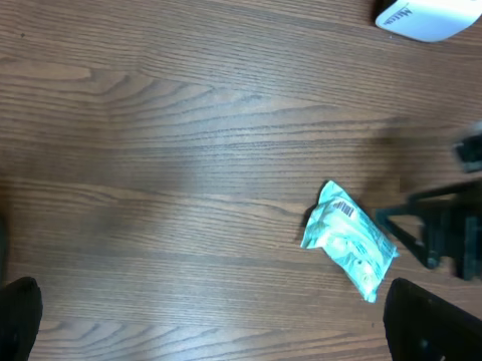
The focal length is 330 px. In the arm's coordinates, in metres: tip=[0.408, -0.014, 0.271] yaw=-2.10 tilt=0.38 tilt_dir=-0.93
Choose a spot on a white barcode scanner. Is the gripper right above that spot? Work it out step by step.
White barcode scanner: pixel (426, 20)
Spot straight below the gripper: (170, 185)
Offset right in the picture ≈ 0.268 m
Offset up in the picture ≈ 0.178 m
Picture right, in the arm's axes = (cos(yaw), sin(yaw)) = (cos(-2.10), sin(-2.10)) = (-0.505, -0.863)
Picture up, in the arm's axes = (-sin(yaw), cos(yaw)) = (0.863, -0.505)
Move = offset right × picture right + offset up × picture up = 0.268 × (-0.505, -0.863) + 0.178 × (0.863, -0.505) = (0.018, -0.321) m
New position = tip + move = (0.408, -0.014) + (0.018, -0.321) = (0.426, -0.335) m
Distance to move = √(0.018² + (-0.321)²) = 0.322 m
Lined up (within 0.02 m)? 0.322 ≥ 0.02, so no
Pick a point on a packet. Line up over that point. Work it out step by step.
Packet: pixel (341, 231)
Spot straight below the gripper: (170, 185)
Offset right in the picture ≈ 0.194 m
Offset up in the picture ≈ -0.053 m
Picture right, in the arm's axes = (cos(yaw), sin(yaw)) = (cos(-2.10), sin(-2.10)) = (-0.505, -0.863)
Picture up, in the arm's axes = (-sin(yaw), cos(yaw)) = (0.863, -0.505)
Move = offset right × picture right + offset up × picture up = 0.194 × (-0.505, -0.863) + (-0.053) × (0.863, -0.505) = (-0.144, -0.141) m
New position = tip + move = (0.408, -0.014) + (-0.144, -0.141) = (0.264, -0.155) m
Distance to move = √((-0.144)² + (-0.141)²) = 0.202 m
Lined up before the move (within 0.02 m)? 0.202 ≥ 0.02, so no
